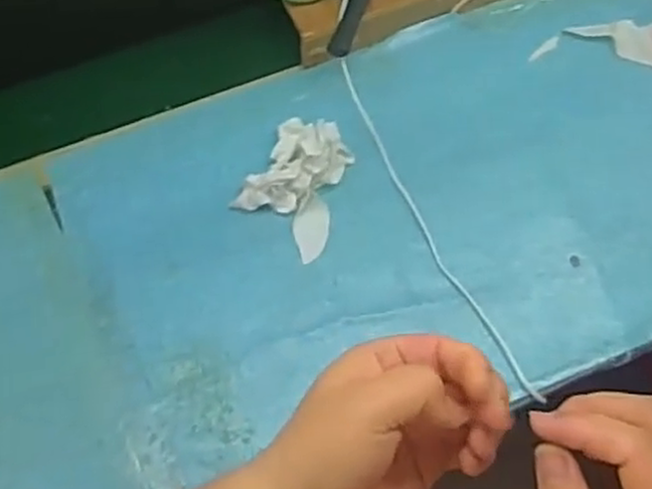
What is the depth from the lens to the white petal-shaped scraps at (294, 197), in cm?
79.1
